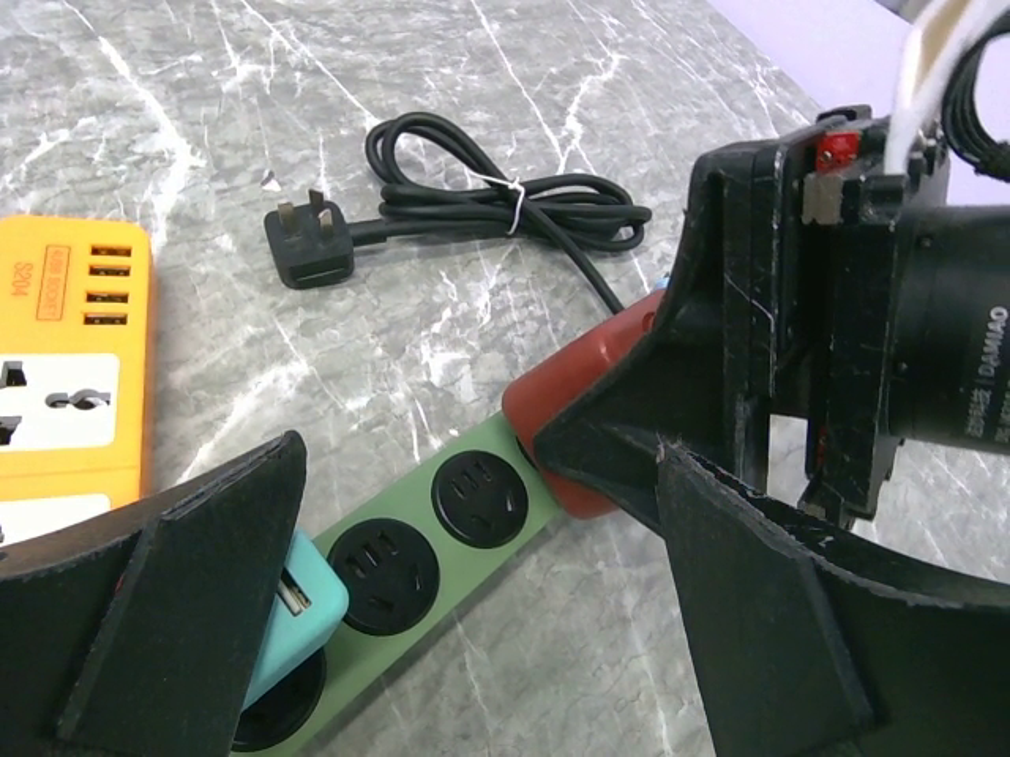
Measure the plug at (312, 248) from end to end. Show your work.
True span ≈ 3.7 cm
Endpoints: (298, 205), (325, 284)
Apparent span = √((325 - 298)² + (284 - 205)²) = 83 px
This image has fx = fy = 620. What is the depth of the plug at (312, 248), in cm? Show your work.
Distance from the camera = focal length × true span / apparent span = 620 × 3.7 / 83 = 27.6 cm
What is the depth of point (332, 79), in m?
0.375
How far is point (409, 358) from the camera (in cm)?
28.3
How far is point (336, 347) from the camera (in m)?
0.273
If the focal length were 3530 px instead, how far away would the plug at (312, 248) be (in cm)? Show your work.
Distance from the camera = focal length × true span / apparent span = 3530 × 3.7 / 83 = 157.4 cm
